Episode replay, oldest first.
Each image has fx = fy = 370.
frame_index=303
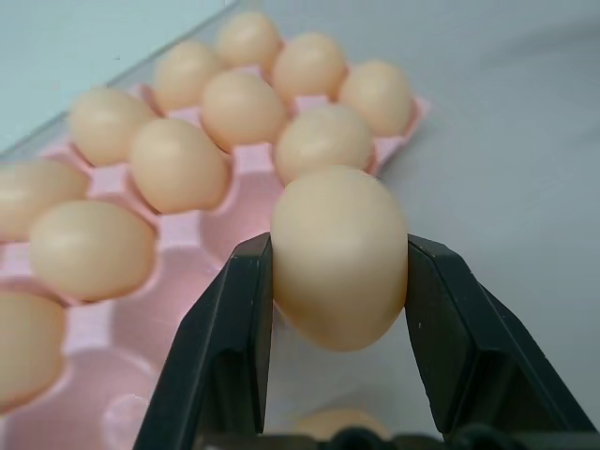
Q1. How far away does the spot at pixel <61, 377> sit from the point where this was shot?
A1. It's about 12.5 cm away.

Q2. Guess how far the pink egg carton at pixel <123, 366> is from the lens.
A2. About 12.4 cm from the camera.

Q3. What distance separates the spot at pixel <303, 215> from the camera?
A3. About 9.1 cm from the camera.

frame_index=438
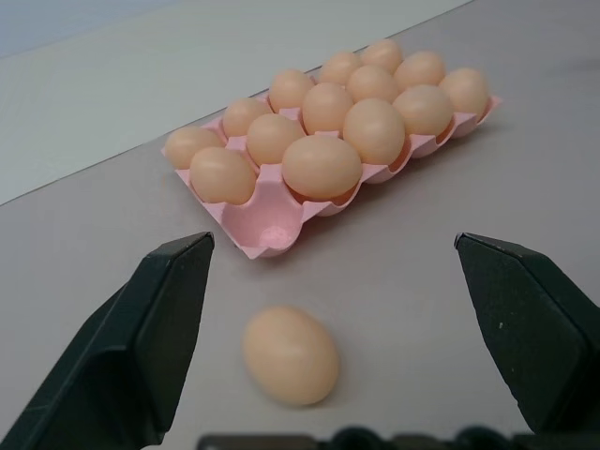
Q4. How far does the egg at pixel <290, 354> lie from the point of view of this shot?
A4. About 15.4 cm.

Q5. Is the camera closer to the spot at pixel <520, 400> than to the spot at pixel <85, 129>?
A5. Yep.

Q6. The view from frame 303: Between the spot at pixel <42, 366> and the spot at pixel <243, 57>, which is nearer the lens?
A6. Going with the spot at pixel <42, 366>.

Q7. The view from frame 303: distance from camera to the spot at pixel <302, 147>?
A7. It's 14.9 cm away.

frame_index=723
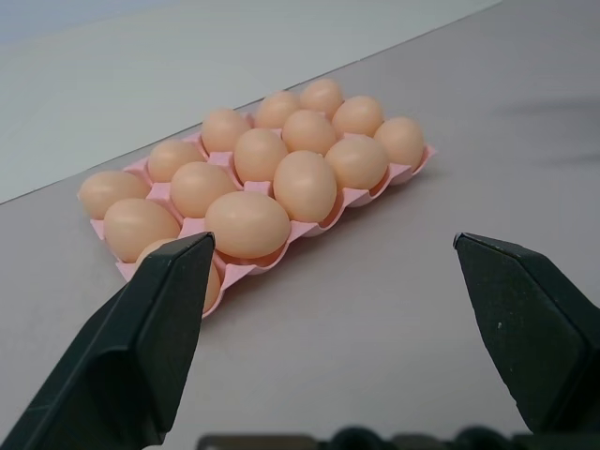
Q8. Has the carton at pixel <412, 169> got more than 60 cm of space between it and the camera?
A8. Nope.

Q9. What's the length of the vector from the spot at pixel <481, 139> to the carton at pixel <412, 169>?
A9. Somewhere around 10.4 cm.

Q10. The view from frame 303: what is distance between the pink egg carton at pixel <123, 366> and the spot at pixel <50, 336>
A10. That's roughly 2.8 cm.

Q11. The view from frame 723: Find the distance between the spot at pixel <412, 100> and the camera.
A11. About 37.4 cm from the camera.

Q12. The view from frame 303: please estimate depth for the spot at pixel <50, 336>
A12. About 12.5 cm.

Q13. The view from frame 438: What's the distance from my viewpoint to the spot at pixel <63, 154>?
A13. Looks like 33.0 cm.

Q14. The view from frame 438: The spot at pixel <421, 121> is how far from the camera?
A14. That's 24.4 cm.

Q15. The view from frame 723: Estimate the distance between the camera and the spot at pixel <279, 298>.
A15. It's 22.2 cm away.

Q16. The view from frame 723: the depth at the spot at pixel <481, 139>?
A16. I'd say 32.1 cm.

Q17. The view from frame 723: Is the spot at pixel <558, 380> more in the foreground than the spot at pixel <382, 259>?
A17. Yep.

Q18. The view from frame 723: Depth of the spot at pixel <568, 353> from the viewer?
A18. That's 6.2 cm.

